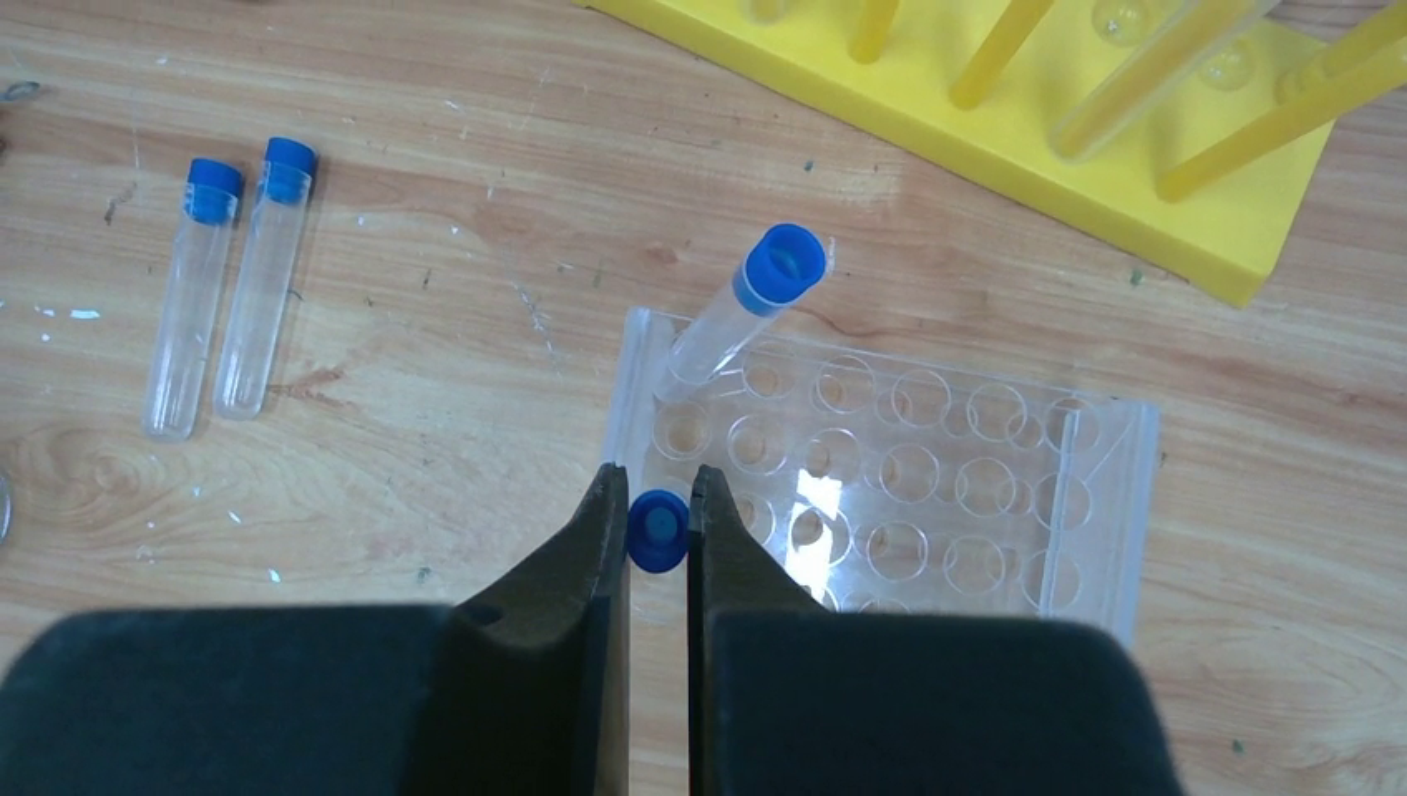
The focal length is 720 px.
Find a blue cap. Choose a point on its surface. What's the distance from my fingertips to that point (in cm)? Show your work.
Where the fingertips would meet: at (668, 488), depth ≈ 14.9 cm
Blue cap: at (647, 534), depth ≈ 10.8 cm
Ahead = object depth - fingertip depth = 10.8 - 14.9 = -4.1 cm
Right of the fingertips ≈ -0.2 cm
Down from the fingertips ≈ 0.2 cm
Distance = √(ahead² + right² + down²) = √((-4.1)² + (-0.2)² + 0.2²) = 4.1 cm
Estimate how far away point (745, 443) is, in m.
0.21
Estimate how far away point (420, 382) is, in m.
0.21
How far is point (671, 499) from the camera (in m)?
0.12
